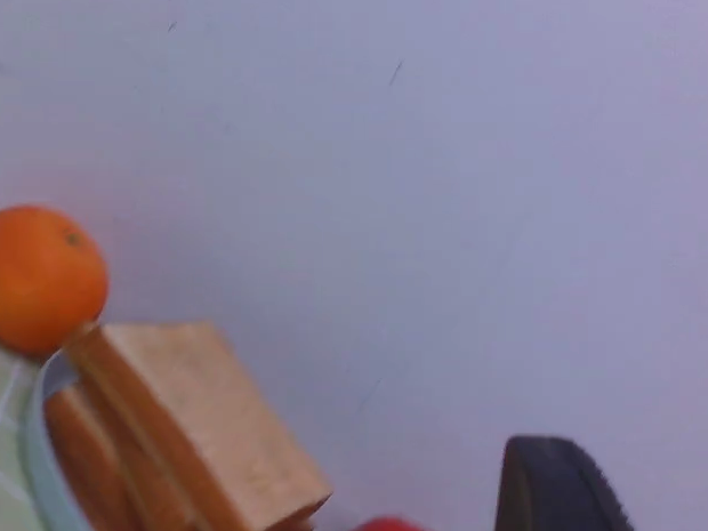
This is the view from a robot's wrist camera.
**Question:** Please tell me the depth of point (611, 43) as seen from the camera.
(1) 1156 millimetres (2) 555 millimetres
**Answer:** (2)

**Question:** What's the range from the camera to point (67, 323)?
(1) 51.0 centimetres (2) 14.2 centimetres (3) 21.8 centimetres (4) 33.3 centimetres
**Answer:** (1)

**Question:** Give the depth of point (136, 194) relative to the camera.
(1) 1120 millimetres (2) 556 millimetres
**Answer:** (2)

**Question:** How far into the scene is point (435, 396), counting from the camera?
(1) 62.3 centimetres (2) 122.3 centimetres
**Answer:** (1)

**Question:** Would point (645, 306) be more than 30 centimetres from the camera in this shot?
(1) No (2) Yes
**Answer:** (2)

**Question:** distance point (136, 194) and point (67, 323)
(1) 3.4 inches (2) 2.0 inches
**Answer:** (1)

